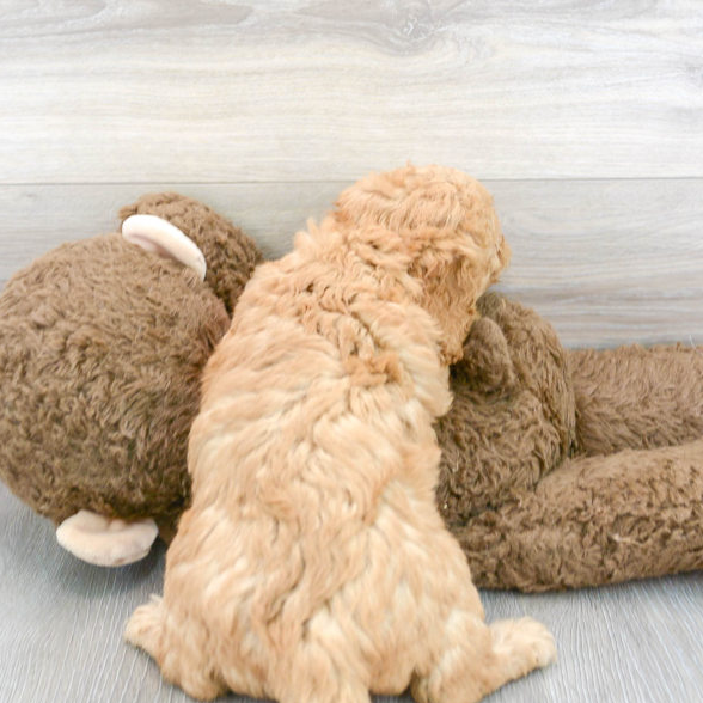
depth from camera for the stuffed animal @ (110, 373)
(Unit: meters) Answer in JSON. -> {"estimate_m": 0.580}
